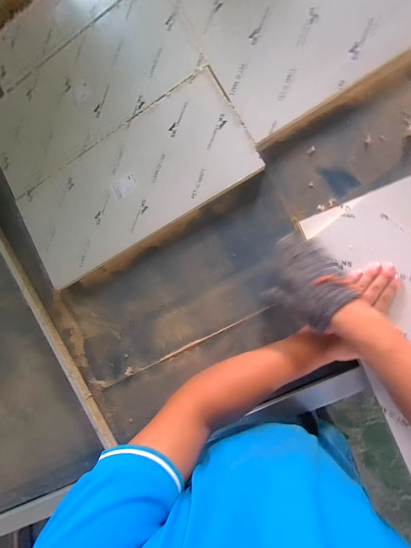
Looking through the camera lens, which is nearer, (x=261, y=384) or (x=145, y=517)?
(x=145, y=517)

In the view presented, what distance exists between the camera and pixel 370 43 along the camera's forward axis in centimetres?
39.7

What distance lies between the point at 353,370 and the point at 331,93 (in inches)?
20.64

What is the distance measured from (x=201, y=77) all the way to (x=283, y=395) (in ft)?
2.210

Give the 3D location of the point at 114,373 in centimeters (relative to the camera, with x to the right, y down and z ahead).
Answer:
(-21.6, 23.6, 51.2)

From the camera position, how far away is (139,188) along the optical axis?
0.470m

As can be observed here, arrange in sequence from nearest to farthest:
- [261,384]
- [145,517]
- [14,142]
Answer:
[145,517], [261,384], [14,142]

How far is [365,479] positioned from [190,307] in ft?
5.325

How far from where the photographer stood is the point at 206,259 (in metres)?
0.459

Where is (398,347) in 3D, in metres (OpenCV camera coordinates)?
(0.232, 0.088, 0.259)

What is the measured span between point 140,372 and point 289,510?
36.7cm

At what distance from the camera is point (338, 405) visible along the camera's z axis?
131.2cm

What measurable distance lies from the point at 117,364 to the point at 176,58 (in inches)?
27.36

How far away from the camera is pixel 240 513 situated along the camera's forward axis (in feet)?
0.625

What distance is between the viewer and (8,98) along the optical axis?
1.742ft

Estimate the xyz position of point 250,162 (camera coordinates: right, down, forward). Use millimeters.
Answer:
(92, -225, 435)

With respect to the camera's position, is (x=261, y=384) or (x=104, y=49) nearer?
(x=261, y=384)

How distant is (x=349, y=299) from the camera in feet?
0.997

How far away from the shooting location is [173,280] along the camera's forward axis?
47.6cm

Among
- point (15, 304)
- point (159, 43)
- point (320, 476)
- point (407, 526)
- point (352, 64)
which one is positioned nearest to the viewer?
point (320, 476)

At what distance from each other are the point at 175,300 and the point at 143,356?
15.1 cm

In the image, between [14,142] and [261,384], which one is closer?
[261,384]

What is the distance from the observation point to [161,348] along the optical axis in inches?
19.07
